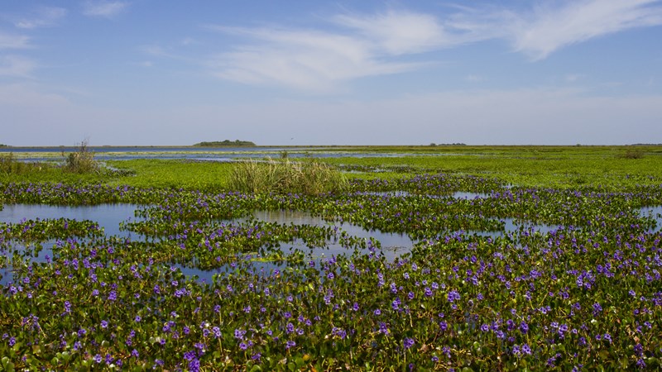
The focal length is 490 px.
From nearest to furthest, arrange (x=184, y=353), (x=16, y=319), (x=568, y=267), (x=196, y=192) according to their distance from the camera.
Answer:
(x=184, y=353), (x=16, y=319), (x=568, y=267), (x=196, y=192)

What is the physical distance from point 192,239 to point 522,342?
7.56 m

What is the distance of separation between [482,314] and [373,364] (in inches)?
86.8

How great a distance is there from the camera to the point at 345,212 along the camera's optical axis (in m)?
16.1

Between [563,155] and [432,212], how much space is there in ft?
202

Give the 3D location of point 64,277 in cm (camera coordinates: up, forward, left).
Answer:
(-148, 785, 432)

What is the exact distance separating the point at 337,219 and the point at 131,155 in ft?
236

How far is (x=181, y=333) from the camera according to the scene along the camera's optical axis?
225 inches

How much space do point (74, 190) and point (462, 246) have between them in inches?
681

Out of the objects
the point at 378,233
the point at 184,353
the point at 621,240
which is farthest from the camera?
the point at 378,233

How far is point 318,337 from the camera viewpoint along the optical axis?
5.70 meters

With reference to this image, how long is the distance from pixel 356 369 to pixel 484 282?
3.76 metres

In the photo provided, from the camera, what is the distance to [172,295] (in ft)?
23.3

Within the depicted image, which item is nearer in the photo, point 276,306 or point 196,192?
point 276,306

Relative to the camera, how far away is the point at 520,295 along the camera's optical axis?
7.04m

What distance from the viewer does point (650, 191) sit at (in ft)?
70.2

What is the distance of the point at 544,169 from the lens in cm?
3709

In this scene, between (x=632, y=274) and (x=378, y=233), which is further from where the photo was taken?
(x=378, y=233)

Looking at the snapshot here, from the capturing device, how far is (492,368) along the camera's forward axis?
206 inches

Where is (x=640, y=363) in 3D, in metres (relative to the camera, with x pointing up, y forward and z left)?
(-1.80, 4.92, -3.14)

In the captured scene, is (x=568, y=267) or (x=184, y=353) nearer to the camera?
(x=184, y=353)

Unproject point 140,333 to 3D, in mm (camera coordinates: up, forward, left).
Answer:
(-1722, 5656, 2224)

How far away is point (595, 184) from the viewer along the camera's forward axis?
79.8 feet
